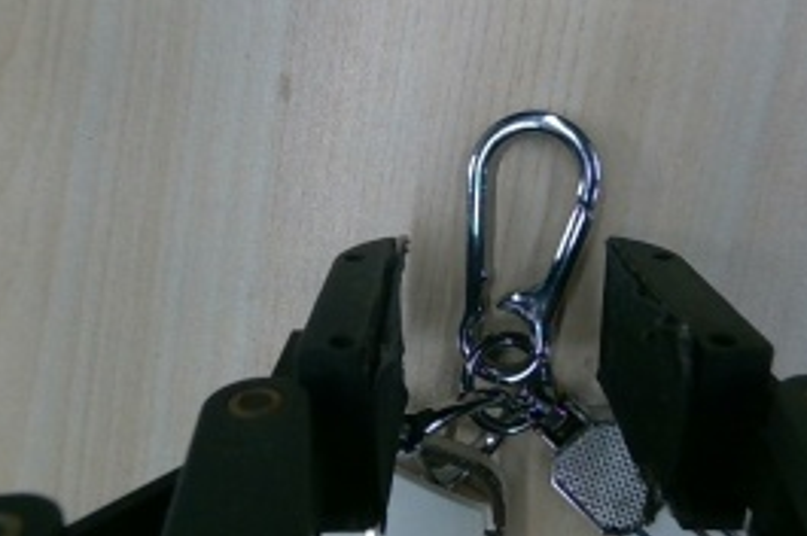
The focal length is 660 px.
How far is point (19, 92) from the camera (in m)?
0.123
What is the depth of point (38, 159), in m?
0.124
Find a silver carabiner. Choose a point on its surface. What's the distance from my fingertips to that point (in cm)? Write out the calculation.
Where the fingertips would meet: pixel (507, 287), depth ≈ 11.4 cm
Silver carabiner: pixel (534, 306), depth ≈ 10.4 cm
Forward = object depth - fingertip depth = 10.4 - 11.4 = -1.0 cm
Right of the fingertips ≈ 0.4 cm
Down from the fingertips ≈ 0.2 cm
Straight-line distance = √(forward² + right² + down²) = √((-1.0)² + 0.4² + 0.2²) = 1.1 cm
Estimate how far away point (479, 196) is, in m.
0.113
